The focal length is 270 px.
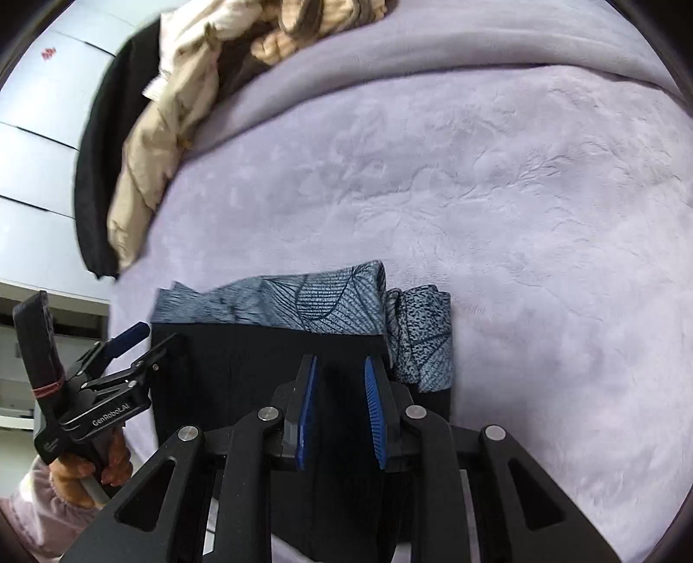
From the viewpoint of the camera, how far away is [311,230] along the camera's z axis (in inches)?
9.19

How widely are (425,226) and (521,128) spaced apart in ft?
0.415

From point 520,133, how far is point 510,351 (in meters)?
0.172

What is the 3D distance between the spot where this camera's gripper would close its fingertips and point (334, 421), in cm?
3.2

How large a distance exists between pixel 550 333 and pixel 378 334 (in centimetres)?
12.1

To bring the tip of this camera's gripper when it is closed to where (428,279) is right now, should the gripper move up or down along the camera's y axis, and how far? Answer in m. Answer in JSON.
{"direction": "up", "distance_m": 0.047}

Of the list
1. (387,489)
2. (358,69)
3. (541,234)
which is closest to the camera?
(387,489)

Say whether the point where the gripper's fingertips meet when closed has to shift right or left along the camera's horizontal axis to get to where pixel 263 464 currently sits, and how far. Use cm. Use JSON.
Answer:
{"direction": "left", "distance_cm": 2.0}

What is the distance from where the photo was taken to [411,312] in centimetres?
15.0

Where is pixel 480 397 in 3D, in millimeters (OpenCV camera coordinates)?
(93, 68, 150)

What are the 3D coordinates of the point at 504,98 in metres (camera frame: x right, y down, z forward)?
(0.144, -0.172, 0.152)

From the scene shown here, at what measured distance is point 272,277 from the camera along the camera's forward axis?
167mm

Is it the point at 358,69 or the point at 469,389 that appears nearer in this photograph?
the point at 469,389

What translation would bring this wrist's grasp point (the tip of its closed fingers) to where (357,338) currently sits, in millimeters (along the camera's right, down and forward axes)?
(8, -13, 10)

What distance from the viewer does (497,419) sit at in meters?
0.140

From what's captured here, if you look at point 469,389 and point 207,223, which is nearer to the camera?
point 469,389

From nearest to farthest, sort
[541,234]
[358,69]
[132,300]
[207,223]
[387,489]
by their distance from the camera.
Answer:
[387,489]
[541,234]
[358,69]
[207,223]
[132,300]

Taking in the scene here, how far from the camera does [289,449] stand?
0.209ft

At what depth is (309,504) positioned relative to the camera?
0.393ft

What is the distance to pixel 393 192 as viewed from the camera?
0.673 feet

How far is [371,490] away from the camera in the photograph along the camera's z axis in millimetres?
112

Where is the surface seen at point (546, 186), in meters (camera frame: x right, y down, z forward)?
(0.158, -0.082, 0.146)

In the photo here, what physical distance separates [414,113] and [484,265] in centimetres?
14.8

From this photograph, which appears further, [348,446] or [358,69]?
[358,69]

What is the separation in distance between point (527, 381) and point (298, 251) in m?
0.208

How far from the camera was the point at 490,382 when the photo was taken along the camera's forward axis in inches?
5.90

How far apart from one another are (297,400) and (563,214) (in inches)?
8.32
